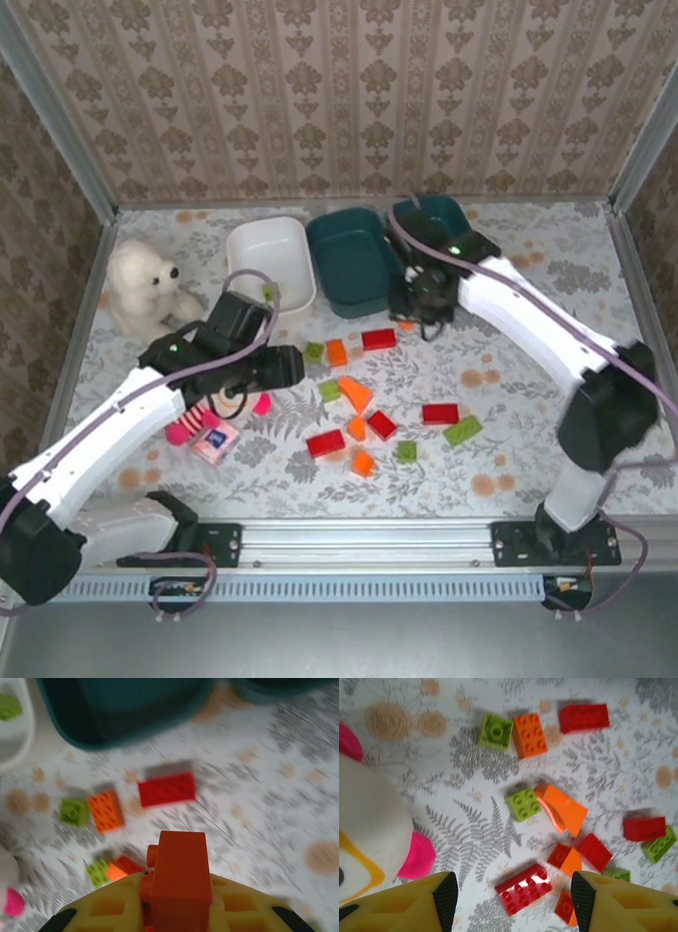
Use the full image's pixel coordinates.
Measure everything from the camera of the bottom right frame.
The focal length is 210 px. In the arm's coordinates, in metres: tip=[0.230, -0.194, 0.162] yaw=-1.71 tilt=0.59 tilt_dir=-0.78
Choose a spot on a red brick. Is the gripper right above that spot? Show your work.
Red brick: pixel (524, 888)
Spot straight below the gripper: (463, 837)
Error right in the image ≈ 0.065 m
Error up in the image ≈ -0.062 m
Image right, in the arm's axes = (cos(yaw), sin(yaw)) = (cos(-1.71), sin(-1.71)) = (-0.139, -0.990)
Image up, in the arm's axes = (-sin(yaw), cos(yaw)) = (0.990, -0.139)
Move = error right × image right + error up × image up = 0.065 × (-0.139, -0.990) + (-0.062) × (0.990, -0.139) = (-0.070, -0.056) m
Target = tip + move = (0.230, -0.194) + (-0.070, -0.056) = (0.160, -0.250) m
Distance to move = √((-0.070)² + (-0.056)²) = 0.090 m
Lined up (within 0.02 m)? 0.090 ≥ 0.02, so no
